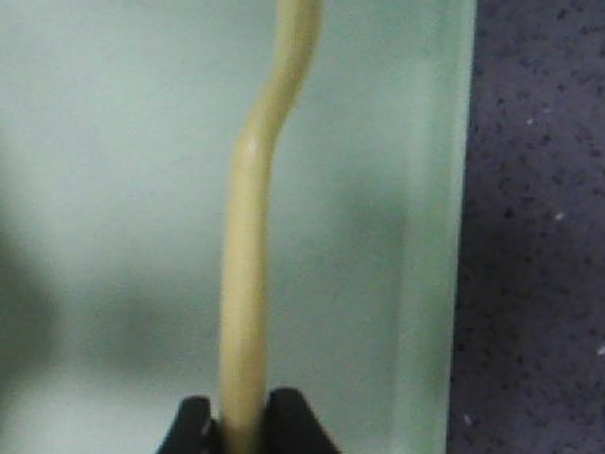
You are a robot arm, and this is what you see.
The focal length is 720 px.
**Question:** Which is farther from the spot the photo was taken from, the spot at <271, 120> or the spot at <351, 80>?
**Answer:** spot at <351, 80>

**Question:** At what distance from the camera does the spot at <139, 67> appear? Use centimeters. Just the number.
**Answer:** 17.2

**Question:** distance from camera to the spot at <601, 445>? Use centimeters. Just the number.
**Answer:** 19.8

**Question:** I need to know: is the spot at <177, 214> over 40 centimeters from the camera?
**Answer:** No

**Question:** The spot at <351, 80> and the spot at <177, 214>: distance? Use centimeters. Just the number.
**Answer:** 5.4

